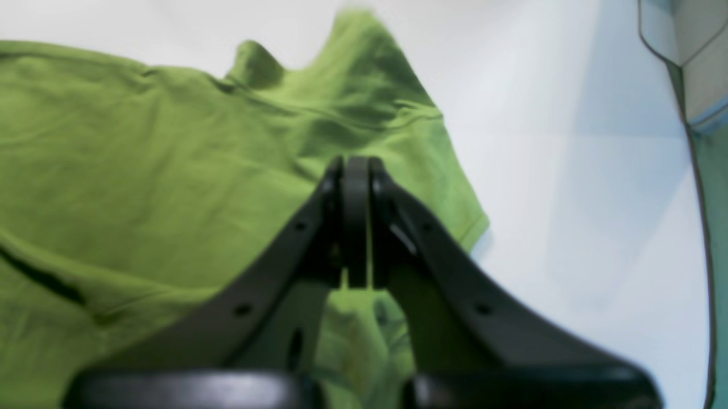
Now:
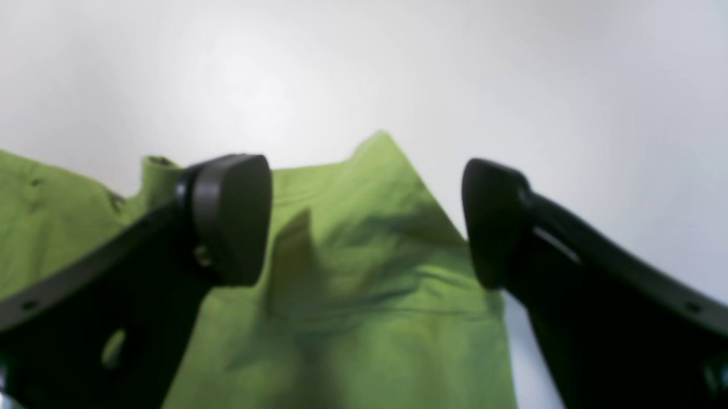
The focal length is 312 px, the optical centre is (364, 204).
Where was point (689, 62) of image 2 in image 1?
[503, 28]
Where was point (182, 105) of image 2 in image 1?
[238, 40]
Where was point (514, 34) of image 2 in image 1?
[417, 15]
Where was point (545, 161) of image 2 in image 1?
[446, 68]
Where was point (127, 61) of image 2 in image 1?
[198, 17]
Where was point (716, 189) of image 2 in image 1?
[531, 79]
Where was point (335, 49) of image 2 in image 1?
[324, 17]
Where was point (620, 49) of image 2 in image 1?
[469, 22]
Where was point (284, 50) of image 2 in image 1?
[295, 16]
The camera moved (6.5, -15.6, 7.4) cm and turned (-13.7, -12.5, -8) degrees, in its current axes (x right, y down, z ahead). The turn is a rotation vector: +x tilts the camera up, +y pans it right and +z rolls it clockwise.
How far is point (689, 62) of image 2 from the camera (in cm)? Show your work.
Same point in image 1: (503, 28)
Lens distortion: too large to triangulate
Depth by eye: about 16.9 cm
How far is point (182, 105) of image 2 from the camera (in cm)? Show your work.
Same point in image 1: (238, 40)
Lens distortion: small
Corrected for the turn = (238, 40) rotated by (13.7, 12.5, 8) degrees = (329, -71)
Parallax in y = -71 - 105 = -176 px
Pixels from centre = -71 - 204 = -275 px
Depth = (focal length * move down - pixels from centre * move ahead) / parallax = (312 * (-15.6) - (-275) * 7.4) / (-176) = (-4867.2 - (-2035)) / (-176) = -2832.2 / (-176) = 16.1 cm
